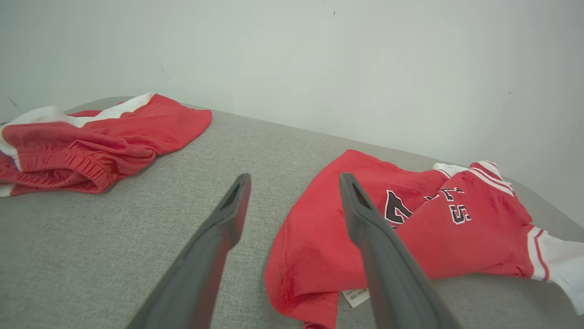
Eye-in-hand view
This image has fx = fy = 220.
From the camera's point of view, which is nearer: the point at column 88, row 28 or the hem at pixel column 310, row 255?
The hem at pixel column 310, row 255.

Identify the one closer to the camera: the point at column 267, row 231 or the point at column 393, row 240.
The point at column 393, row 240.

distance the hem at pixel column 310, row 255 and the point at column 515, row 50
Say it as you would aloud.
Thirty-one inches.

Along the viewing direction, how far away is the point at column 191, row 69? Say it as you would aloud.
Twenty-two inches.

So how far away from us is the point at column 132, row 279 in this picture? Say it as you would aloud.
Six inches.

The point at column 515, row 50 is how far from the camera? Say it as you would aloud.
Twenty-two inches.

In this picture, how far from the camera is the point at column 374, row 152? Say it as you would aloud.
Seventeen inches.

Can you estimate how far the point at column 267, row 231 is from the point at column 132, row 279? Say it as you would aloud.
Four inches.

